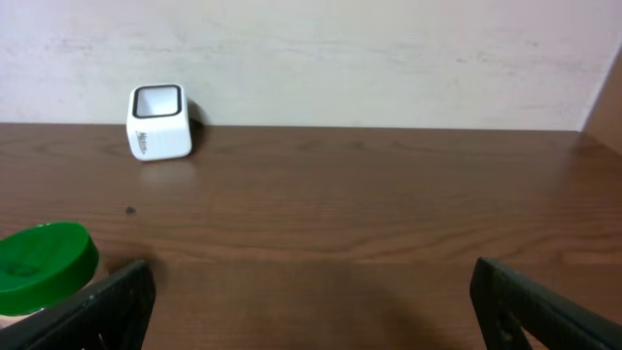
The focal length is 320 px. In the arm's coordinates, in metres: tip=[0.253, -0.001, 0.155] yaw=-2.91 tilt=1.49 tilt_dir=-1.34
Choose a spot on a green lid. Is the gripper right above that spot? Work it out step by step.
Green lid: pixel (49, 254)
Going straight down, the gripper lands: below the image
Gap right in the image ≈ -0.175 m
Gap up in the image ≈ 0.090 m
Image right, in the arm's axes = (cos(yaw), sin(yaw)) = (cos(-2.91), sin(-2.91)) = (-0.973, -0.230)
Image up, in the arm's axes = (-sin(yaw), cos(yaw)) = (0.230, -0.973)
Move = gap right · image right + gap up · image up = -0.175 · (-0.973, -0.230) + 0.090 · (0.230, -0.973) = (0.191, -0.047) m
Target = tip + move = (0.253, -0.001) + (0.191, -0.047) = (0.444, -0.048) m
Distance to move = √(0.191² + (-0.047)²) = 0.197 m
Lined up (within 0.02 m)? 0.197 ≥ 0.02, so no
